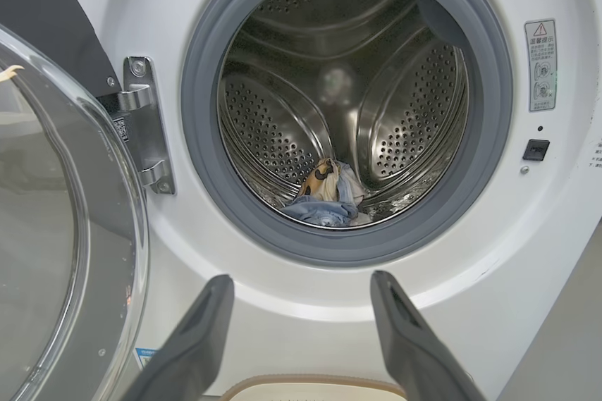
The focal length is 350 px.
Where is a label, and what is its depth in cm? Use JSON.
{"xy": [540, 29], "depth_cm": 27.2}
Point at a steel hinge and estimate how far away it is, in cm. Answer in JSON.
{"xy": [132, 105], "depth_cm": 29.0}
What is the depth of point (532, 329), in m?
0.436
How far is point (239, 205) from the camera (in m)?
0.378
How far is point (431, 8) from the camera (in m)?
0.289
